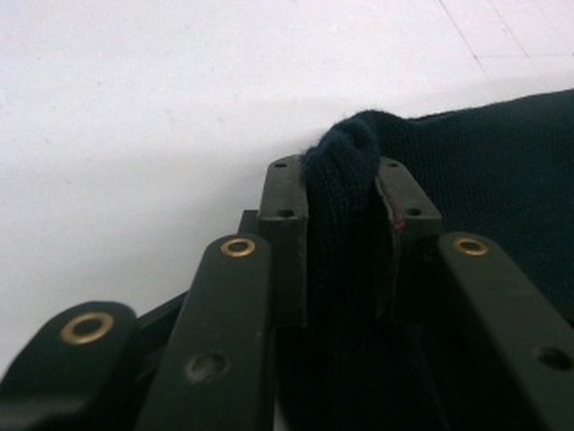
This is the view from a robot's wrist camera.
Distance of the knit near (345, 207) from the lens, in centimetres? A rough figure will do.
9 centimetres
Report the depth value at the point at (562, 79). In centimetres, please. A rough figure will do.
17 centimetres
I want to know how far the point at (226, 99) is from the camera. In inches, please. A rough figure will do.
5 inches
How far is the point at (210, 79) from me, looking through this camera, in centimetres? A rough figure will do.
13 centimetres
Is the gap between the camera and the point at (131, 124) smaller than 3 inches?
no
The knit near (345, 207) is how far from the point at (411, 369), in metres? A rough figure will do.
0.04 metres
